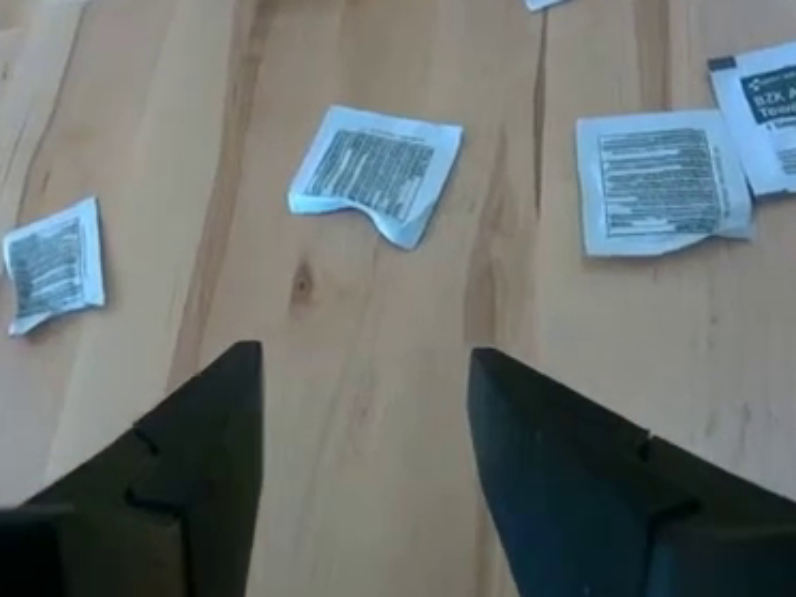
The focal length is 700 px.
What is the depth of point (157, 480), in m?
0.064
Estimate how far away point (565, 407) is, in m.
0.083
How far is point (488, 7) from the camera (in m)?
0.283
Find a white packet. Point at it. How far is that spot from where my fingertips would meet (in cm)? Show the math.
Where the fingertips would meet: pixel (374, 375), depth ≈ 11.0 cm
White packet: pixel (381, 159), depth ≈ 26.9 cm
Ahead = object depth - fingertip depth = 26.9 - 11.0 = 15.9 cm
Right of the fingertips ≈ 1.8 cm
Down from the fingertips ≈ -5.6 cm
Total distance = √(ahead² + right² + down²) = √(15.9² + 1.8² + (-5.6)²) = 17.0 cm
